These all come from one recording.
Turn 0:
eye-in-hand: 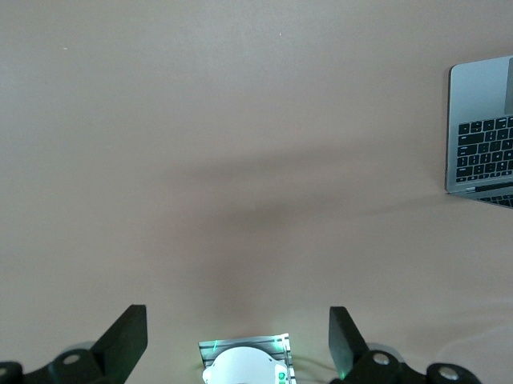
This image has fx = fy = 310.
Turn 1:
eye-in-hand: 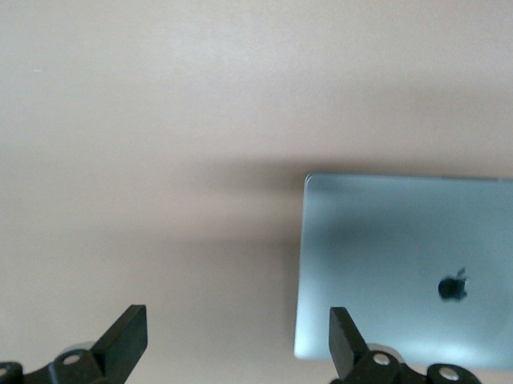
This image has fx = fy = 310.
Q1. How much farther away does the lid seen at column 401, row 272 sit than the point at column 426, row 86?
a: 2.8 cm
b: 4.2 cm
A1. b

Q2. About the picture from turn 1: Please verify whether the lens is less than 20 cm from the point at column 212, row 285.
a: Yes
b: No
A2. b

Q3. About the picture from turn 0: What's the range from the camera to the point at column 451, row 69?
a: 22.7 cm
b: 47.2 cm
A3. b

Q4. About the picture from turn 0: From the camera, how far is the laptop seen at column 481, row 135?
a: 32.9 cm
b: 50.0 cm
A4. b

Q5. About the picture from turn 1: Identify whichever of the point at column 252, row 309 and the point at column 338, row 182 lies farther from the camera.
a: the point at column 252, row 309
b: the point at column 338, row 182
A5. a

